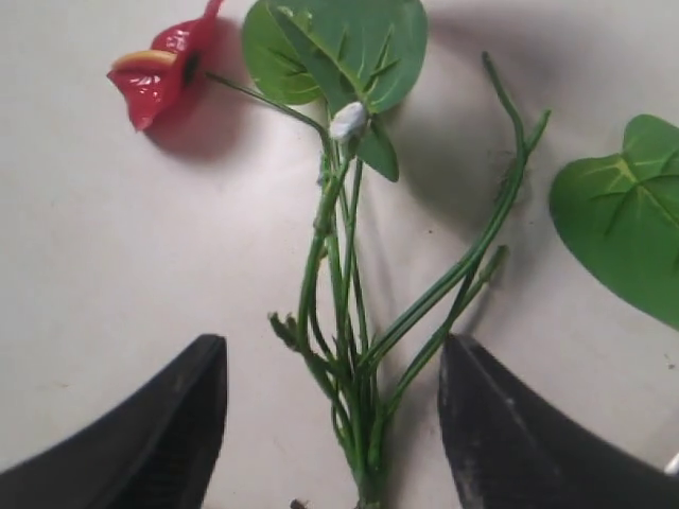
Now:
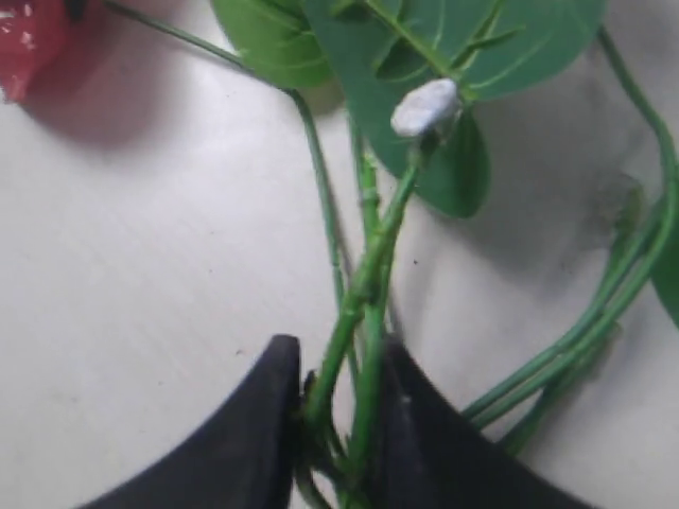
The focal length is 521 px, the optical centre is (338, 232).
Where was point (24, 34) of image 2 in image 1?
[154, 93]
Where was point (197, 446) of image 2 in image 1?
on the gripper
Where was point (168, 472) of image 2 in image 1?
on the gripper
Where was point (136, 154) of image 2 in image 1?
[219, 166]
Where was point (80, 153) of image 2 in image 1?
[184, 167]
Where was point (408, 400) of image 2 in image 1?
on the gripper
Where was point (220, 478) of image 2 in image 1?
on the gripper
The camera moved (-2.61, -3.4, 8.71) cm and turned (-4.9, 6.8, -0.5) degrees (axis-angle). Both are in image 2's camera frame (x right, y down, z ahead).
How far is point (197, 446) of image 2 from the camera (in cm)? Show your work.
Match in image 1: it moves with the camera, so can't triangulate
Depth ~ 7.3 cm
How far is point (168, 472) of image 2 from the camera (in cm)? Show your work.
Match in image 1: it moves with the camera, so can't triangulate
Depth ~ 6.6 cm
